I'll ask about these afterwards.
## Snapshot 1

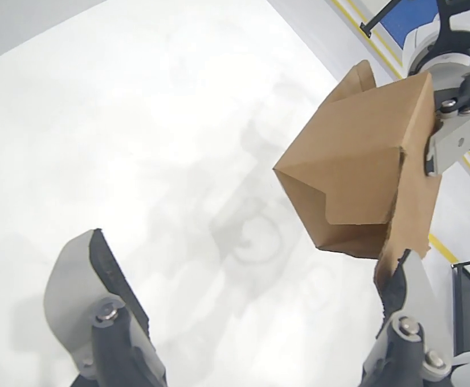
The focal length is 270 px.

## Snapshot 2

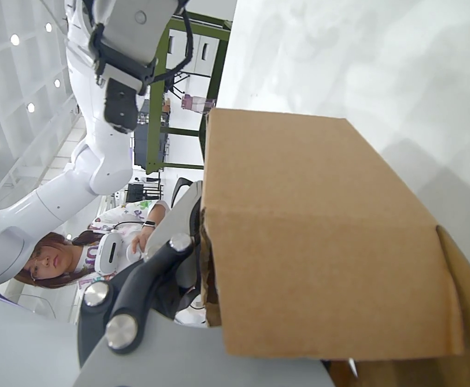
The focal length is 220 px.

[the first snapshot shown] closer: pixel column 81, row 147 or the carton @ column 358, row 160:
The carton @ column 358, row 160
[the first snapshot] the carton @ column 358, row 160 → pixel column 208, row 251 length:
185 millimetres
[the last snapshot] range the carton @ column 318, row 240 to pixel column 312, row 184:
24 millimetres
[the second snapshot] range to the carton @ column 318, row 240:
70 millimetres
